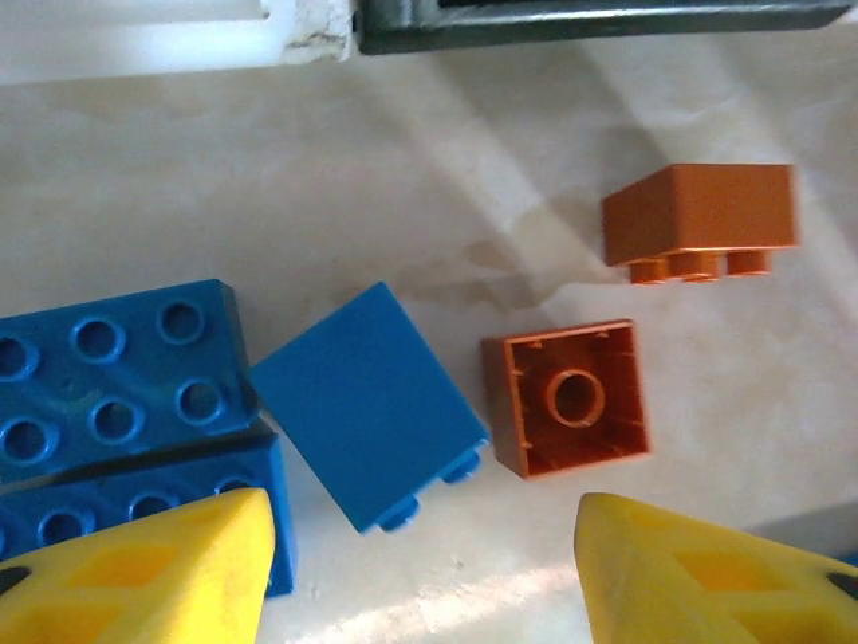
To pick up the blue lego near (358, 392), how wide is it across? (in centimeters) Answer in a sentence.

It measures about 3.1 cm.

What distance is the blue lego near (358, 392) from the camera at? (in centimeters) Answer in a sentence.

The blue lego near (358, 392) sits about 10.1 cm away.

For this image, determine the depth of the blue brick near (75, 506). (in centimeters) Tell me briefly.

Depth: 10.0 cm.

